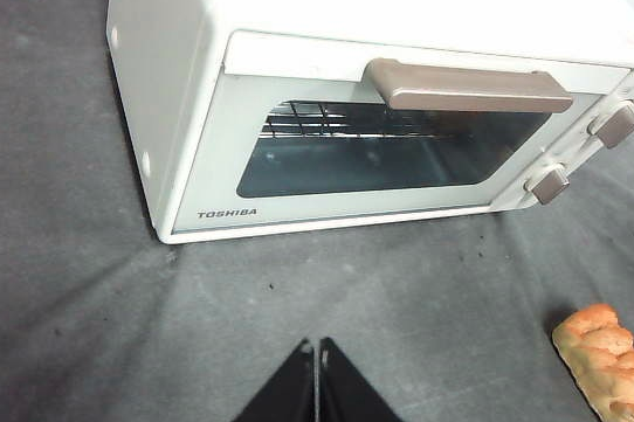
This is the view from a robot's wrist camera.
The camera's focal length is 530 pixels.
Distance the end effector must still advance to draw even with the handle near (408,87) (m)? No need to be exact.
0.16 meters forward.
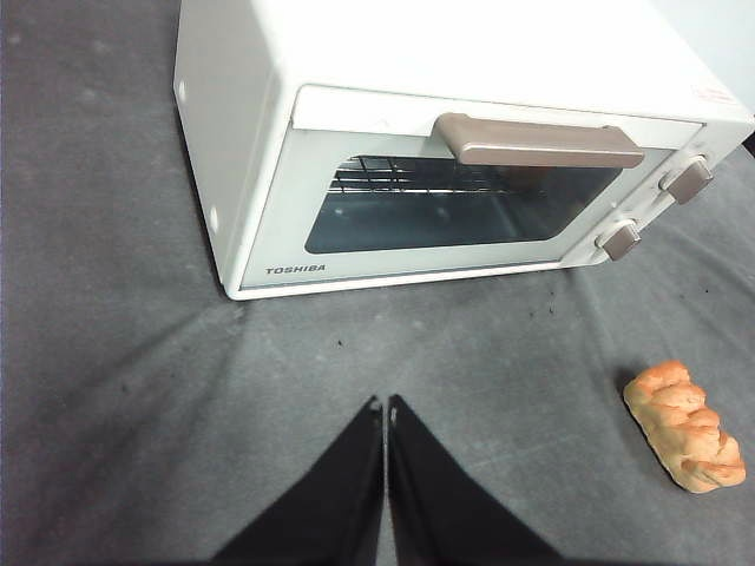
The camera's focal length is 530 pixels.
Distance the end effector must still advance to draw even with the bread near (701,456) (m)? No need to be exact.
0.23 meters forward.
